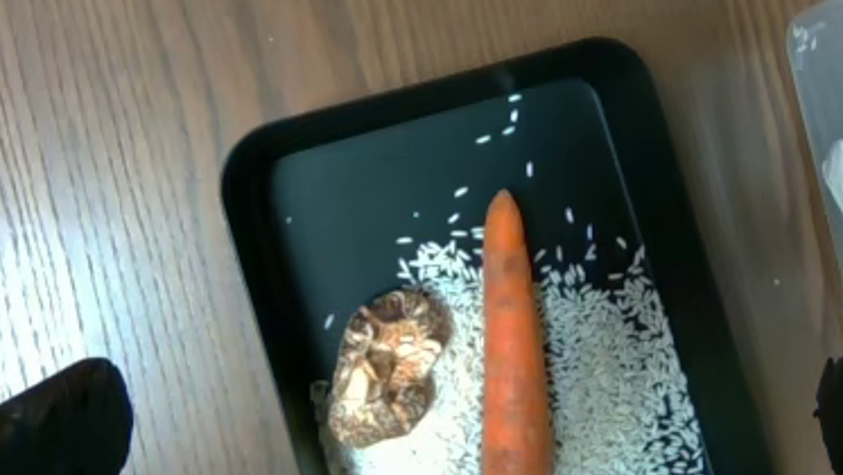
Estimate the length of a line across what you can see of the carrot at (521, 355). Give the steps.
Real size ≈ 2.6 cm
Edge pixels: (484, 355), (543, 355)
Size in pixels = 543 − 484 = 59 px
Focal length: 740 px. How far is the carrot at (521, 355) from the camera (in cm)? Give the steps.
Distance = focal length × real size ÷ size in pixels = 740 × 2.6 ÷ 59 = 32.6 cm
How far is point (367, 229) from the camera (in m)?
0.32
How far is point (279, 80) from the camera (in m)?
0.32
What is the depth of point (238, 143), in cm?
29.0
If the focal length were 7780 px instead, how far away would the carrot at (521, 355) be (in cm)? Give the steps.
Distance = focal length × real size ÷ size in pixels = 7780 × 2.6 ÷ 59 = 342.8 cm
